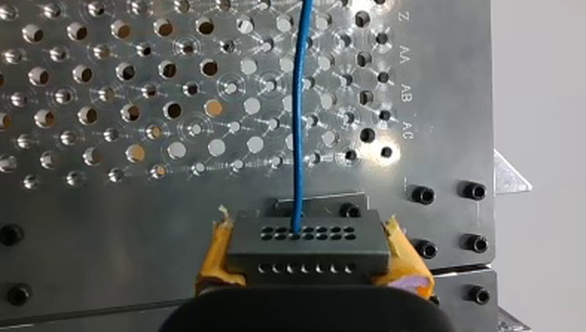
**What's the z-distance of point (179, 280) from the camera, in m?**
Roughly 0.234 metres from the viewpoint.

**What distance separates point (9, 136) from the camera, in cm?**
21.8 centimetres from the camera.

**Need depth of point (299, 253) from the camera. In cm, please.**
Close to 11.0 centimetres.

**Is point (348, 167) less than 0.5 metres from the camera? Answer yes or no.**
Yes.

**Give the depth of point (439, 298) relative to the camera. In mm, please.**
Depth: 252 millimetres.

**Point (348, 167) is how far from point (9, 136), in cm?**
They're about 16.8 centimetres apart.

